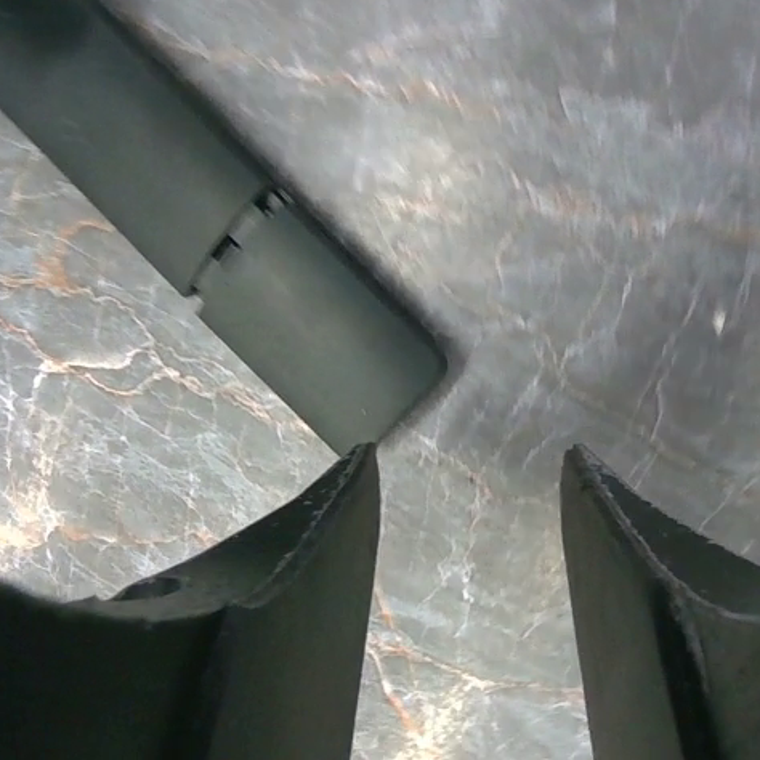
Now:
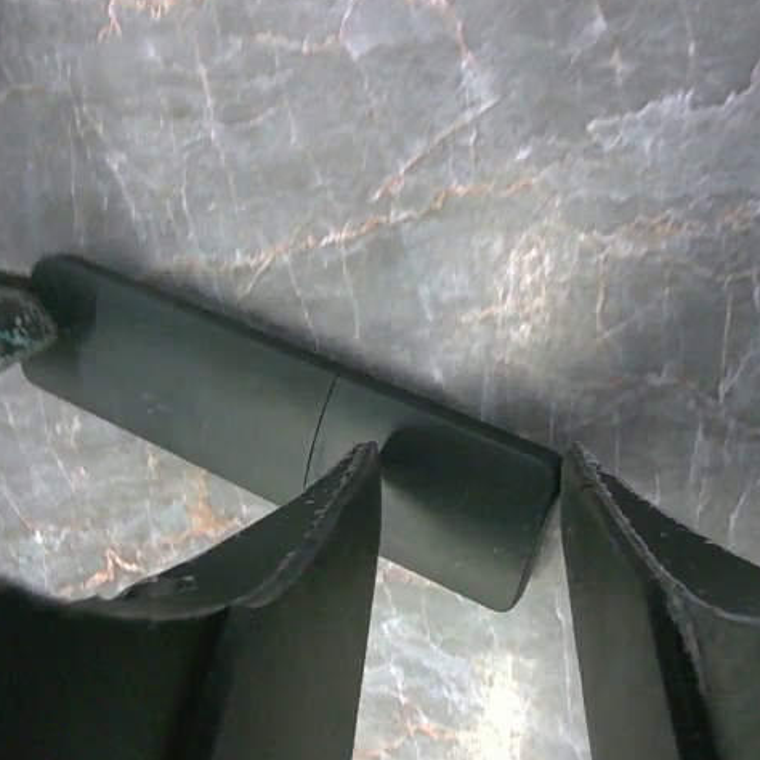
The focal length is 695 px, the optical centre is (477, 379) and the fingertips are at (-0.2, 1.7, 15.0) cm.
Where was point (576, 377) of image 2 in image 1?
[459, 293]
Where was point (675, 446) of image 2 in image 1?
[513, 381]
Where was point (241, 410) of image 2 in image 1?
[161, 176]
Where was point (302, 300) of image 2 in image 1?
[243, 115]
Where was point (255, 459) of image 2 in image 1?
[157, 225]
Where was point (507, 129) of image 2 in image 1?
[496, 59]
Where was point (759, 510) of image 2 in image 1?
[552, 455]
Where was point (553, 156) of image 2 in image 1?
[522, 101]
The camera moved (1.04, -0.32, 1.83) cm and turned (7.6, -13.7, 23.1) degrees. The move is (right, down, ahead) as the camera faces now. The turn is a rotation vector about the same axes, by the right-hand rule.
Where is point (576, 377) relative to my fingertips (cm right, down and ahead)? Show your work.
Match in image 1: (459, 293)
Lens distortion: small
Corrected for the turn = (459, 293) rotated by (-7.6, 13.7, -23.1) degrees = (608, 363)
Shift in x = 608 − 576 = 32 px
Pixels from centre = 608 − 477 = 131 px
Depth = (focal length × move right − pixels from centre × move ahead) / shift = (695 × 1.04 − 131 × 1.83) / 32 = (722.8 − 239.73) / 32 = 483.07 / 32 = 15.1 cm
Right of the camera = (x − centre x) × depth / focal length = (576 − 477) × 15.1 / 695 = 2.2 cm
Down from the camera = (y − centre y) × depth / focal length = (377 − 379) × 15.1 / 695 = 0.0 cm
From the fingertips = (right, down, depth) − fingertips = (2.2, 0.0, 15.1) − (-0.2, 1.7, 15.0) = (2.4, -1.7, 0.1) cm
Between the fingers? maybe
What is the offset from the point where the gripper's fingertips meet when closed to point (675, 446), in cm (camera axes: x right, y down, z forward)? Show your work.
Match in image 1: (513, 381)
Lens distortion: small
Corrected for the turn = (513, 381) rotated by (-7.6, 13.7, -23.1) degrees = (698, 424)
Shift in x = 698 − 675 = 23 px
Pixels from centre = 698 − 477 = 221 px
Depth = (focal length × move right − pixels from centre × move ahead) / shift = (695 × 1.04 − 221 × 1.83) / 23 = (722.8 − 404.43) / 23 = 318.37 / 23 = 13.8 cm
Right of the camera = (x − centre x) × depth / focal length = (675 − 477) × 13.8 / 695 = 3.9 cm
Down from the camera = (y − centre y) × depth / focal length = (446 − 379) × 13.8 / 695 = 1.3 cm
From the fingertips = (right, down, depth) − fingertips = (3.9, 1.3, 13.8) − (-0.2, 1.7, 15.0) = (4.1, -0.4, -1.2) cm
Between the fingers? maybe
